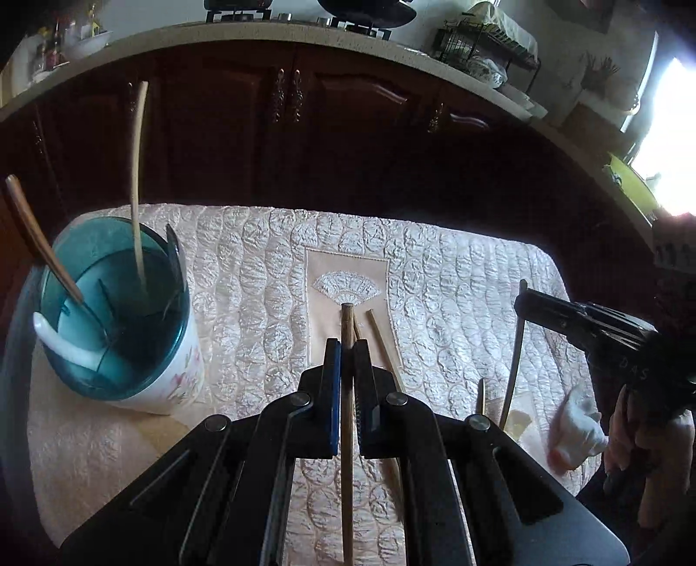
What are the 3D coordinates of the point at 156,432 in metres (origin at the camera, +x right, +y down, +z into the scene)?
(-0.174, 0.135, 0.174)

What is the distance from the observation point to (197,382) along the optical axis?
0.646 feet

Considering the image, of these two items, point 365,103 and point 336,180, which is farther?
point 336,180

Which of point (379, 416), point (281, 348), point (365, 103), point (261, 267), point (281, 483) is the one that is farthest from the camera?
point (365, 103)

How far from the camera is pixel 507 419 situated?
258 mm

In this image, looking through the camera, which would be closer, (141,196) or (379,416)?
(379,416)

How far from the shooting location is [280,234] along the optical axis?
295mm

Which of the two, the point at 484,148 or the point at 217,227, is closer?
the point at 217,227

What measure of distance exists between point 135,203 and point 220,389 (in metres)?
0.179

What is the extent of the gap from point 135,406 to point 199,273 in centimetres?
17.6

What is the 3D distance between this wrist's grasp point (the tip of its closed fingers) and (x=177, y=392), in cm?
13.0

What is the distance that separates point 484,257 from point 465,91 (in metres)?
0.585

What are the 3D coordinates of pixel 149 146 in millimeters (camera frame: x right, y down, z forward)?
(-540, -382, 522)

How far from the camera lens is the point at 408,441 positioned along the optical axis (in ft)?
0.206

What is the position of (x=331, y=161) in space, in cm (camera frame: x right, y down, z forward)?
(-3.9, -36.1, 72.9)

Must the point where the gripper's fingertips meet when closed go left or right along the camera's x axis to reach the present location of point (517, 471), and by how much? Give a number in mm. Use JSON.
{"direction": "right", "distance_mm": 47}

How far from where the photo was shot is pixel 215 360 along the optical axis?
0.781 ft

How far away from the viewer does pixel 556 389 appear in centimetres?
29.5

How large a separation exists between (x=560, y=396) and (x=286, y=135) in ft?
2.723

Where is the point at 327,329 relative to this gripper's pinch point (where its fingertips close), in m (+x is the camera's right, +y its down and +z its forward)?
(-0.018, 0.013, 0.156)

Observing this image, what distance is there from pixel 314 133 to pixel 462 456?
0.753 metres

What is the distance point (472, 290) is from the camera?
36.0 centimetres

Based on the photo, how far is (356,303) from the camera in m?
0.314

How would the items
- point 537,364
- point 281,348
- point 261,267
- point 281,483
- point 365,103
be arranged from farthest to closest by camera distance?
1. point 365,103
2. point 537,364
3. point 261,267
4. point 281,348
5. point 281,483

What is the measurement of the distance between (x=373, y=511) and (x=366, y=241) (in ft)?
0.972

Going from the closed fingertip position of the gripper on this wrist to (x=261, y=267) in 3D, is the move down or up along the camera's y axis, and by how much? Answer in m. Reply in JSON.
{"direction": "up", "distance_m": 0.054}

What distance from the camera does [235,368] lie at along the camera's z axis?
0.239 metres
